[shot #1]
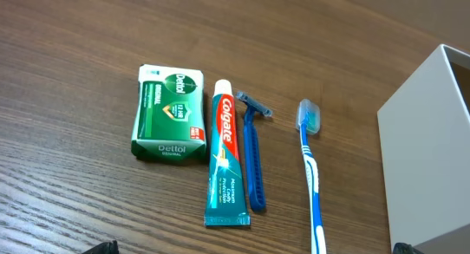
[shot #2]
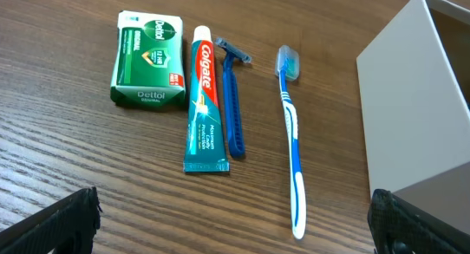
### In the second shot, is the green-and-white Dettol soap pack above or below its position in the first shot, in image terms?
above

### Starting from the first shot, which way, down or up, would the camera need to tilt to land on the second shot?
down

